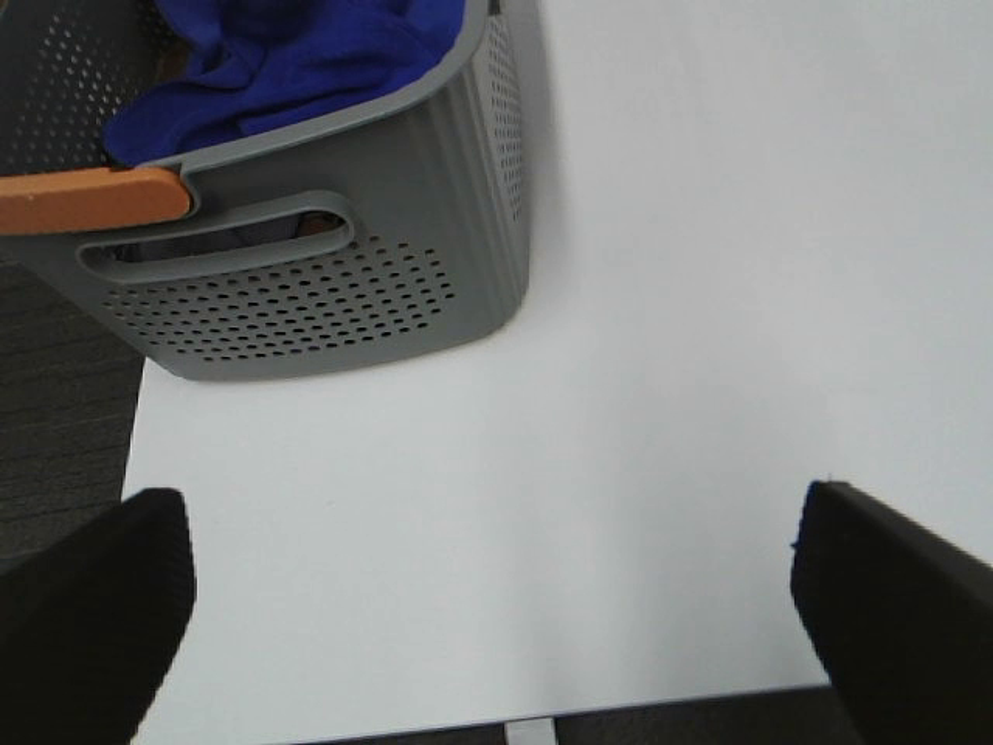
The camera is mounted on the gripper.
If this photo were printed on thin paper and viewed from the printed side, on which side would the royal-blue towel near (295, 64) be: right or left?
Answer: left
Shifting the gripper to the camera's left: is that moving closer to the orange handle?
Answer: yes
